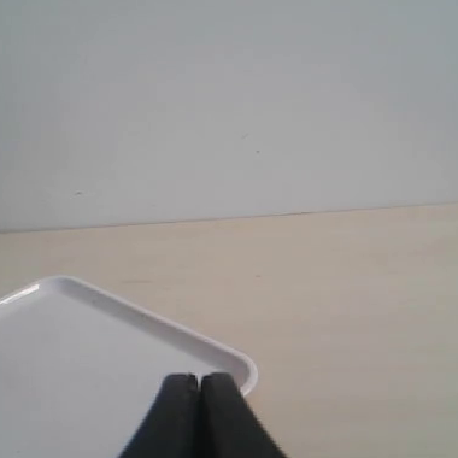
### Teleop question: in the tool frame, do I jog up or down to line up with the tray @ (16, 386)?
down

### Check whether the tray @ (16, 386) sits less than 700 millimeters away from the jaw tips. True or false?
true

